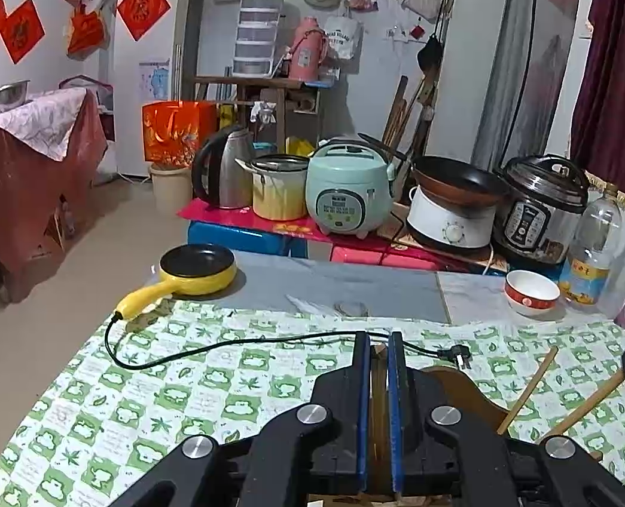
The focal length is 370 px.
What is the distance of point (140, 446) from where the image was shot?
34.5cm

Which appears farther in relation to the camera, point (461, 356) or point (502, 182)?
point (502, 182)

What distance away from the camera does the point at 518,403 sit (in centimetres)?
22.6

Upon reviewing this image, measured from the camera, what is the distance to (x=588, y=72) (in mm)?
740

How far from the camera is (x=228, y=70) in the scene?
86.89 inches

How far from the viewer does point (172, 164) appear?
1.863 metres

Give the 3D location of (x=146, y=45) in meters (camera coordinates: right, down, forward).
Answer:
(-1.113, -1.280, 1.892)

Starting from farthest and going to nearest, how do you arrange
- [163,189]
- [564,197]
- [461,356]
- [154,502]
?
1. [163,189]
2. [564,197]
3. [461,356]
4. [154,502]

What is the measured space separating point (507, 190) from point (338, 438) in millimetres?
879

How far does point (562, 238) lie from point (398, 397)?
92.6 centimetres

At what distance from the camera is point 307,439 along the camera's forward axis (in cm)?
7.3

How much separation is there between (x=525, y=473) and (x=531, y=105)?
7.777 ft

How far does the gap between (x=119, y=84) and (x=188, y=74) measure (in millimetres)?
501

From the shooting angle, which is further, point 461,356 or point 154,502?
point 461,356

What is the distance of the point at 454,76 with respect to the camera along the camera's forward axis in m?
1.887

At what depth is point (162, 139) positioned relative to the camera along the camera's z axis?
5.945 ft

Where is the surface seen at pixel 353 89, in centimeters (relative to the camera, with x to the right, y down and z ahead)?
(23.2, -106.0, 220.0)

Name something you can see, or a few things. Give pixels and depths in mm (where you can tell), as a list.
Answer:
- yellow electric pan (198, 270): 658 mm
- plastic bottle (593, 243): 618 mm
- red-and-white bowl (533, 292): 630 mm
- thin wooden utensil (378, 418)
- black cord (232, 342)
